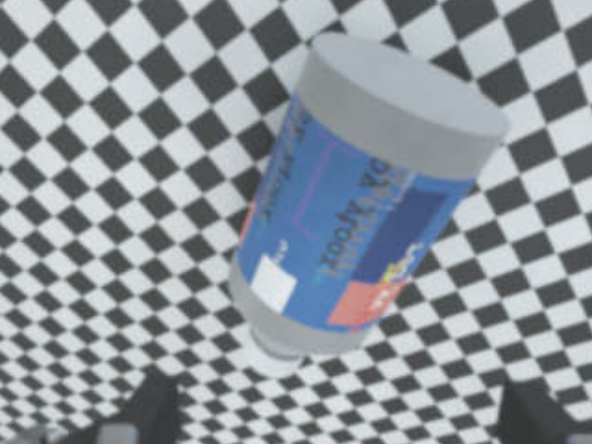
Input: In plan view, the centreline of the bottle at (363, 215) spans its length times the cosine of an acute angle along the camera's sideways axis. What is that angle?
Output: 70 deg
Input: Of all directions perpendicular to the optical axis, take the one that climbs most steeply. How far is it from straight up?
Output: 57 deg
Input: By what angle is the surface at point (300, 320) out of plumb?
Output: 85 deg
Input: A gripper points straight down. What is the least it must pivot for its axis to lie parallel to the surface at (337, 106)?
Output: 51 deg
